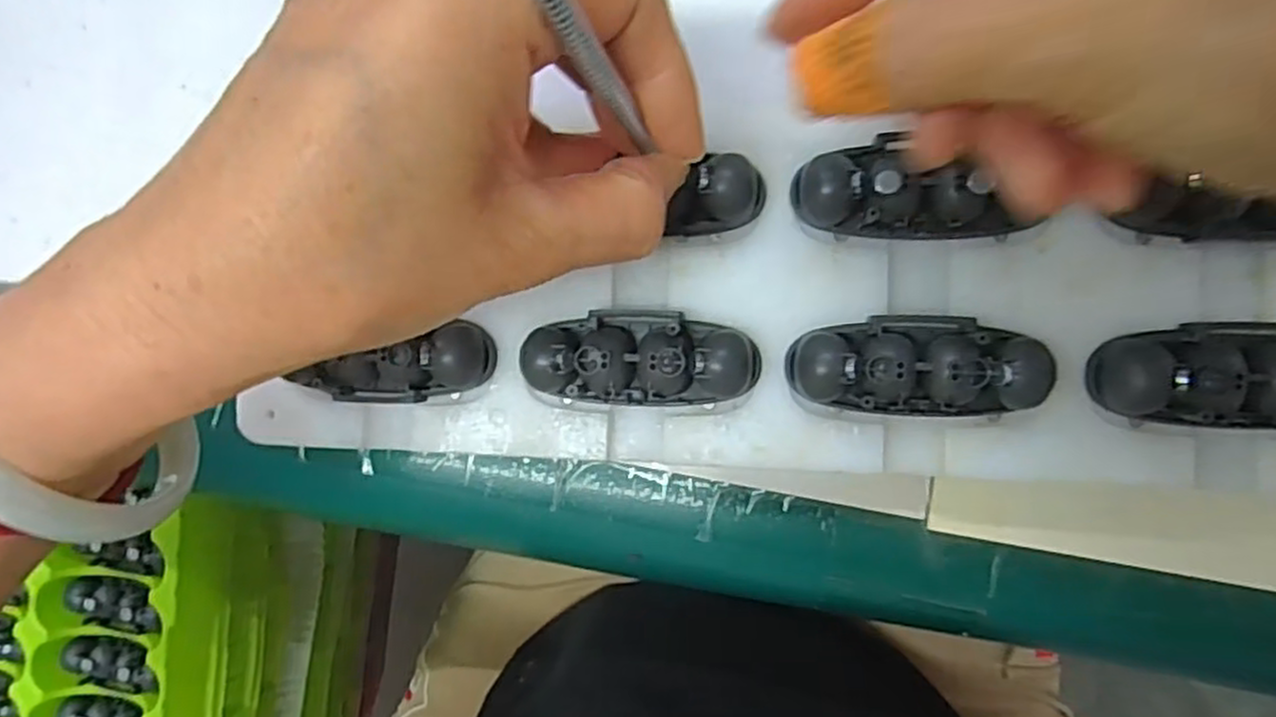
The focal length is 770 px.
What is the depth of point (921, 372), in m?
0.18
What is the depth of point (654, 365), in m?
0.20
